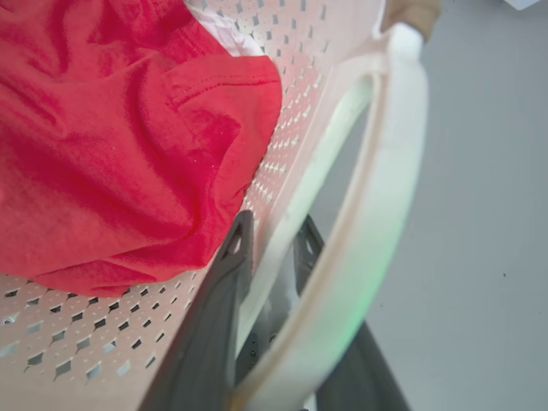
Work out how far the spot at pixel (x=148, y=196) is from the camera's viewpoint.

6.3 in

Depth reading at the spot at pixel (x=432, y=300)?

15.1 in

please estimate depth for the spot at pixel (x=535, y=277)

16.1 in

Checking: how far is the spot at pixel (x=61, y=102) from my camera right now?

5.9 in

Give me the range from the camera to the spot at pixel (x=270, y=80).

7.2 in

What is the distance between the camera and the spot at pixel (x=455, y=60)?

15.3 in

